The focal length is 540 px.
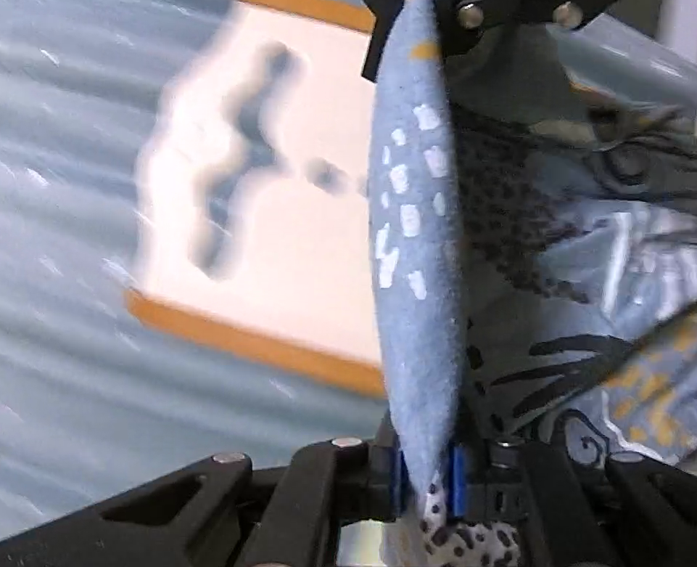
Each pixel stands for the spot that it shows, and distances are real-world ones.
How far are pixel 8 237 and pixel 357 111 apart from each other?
1.789 ft

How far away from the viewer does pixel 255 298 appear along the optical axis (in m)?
0.592

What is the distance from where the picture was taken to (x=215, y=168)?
61.6 cm

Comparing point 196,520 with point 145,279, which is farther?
point 145,279

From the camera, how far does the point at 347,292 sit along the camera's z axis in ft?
1.907

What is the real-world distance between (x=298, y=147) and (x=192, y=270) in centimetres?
18.3

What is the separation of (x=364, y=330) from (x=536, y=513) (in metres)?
0.510

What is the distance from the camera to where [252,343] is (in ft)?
1.949

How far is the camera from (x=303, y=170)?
593 millimetres

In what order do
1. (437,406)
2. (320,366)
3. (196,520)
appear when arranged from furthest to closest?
(320,366), (437,406), (196,520)

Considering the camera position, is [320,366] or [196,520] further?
[320,366]

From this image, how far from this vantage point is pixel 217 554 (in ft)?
0.247

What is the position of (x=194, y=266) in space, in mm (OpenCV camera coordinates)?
(-179, -20, 610)

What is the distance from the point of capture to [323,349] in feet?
1.924

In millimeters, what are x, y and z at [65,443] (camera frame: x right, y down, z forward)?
(-437, 232, 717)

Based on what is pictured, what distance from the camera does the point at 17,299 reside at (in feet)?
2.285

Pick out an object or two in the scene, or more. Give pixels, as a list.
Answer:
- blue patterned garment [416, 255]

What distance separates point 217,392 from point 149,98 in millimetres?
434
